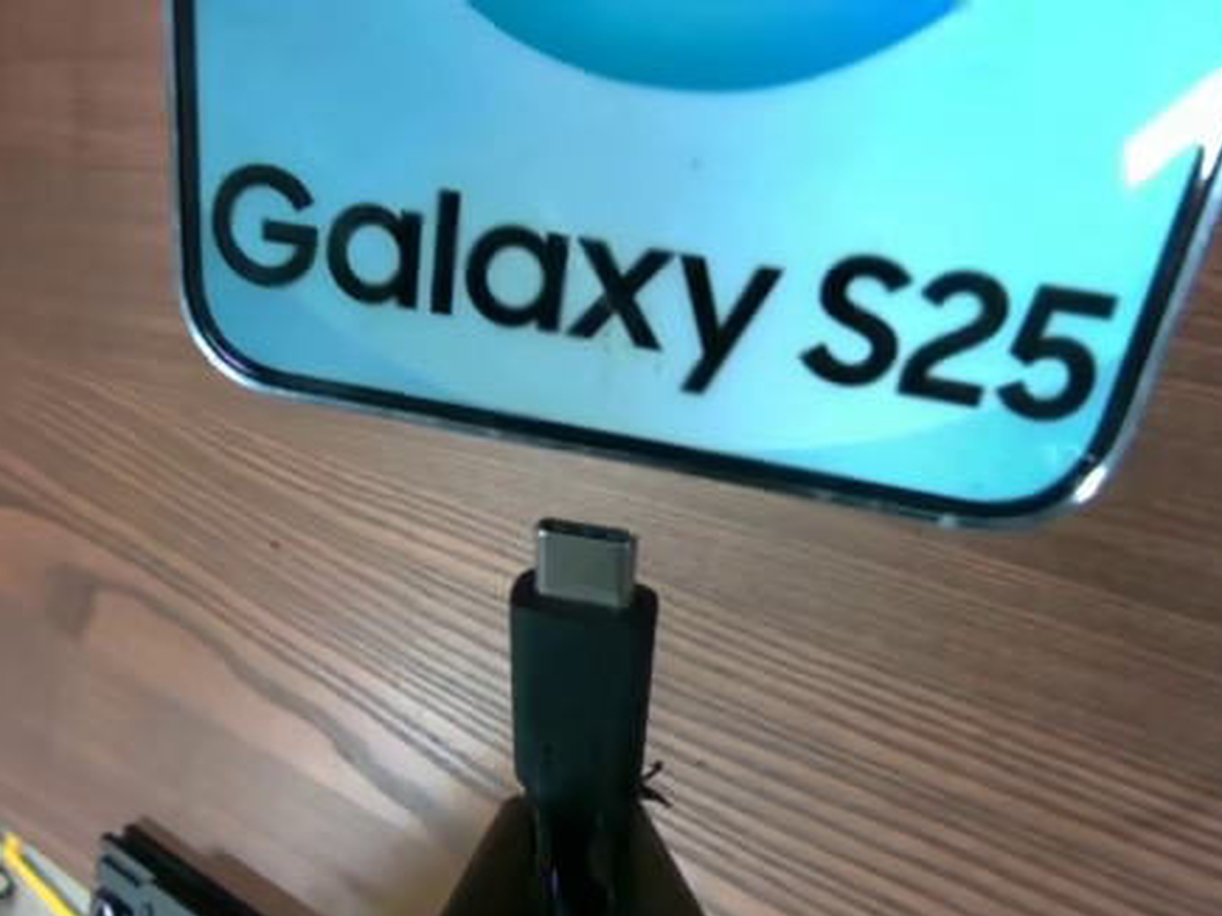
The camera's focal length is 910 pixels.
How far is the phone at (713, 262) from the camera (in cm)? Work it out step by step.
Real size ≈ 6.8 cm
Edge pixels: (181, 262), (1198, 262)
Apparent size = 1198 - 181 = 1017 px
Distance from the camera = focal length * real size / apparent size = 910 * 6.8 / 1017 = 6.1 cm
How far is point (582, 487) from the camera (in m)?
0.355
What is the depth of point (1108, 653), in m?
0.269
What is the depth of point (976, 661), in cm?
28.7
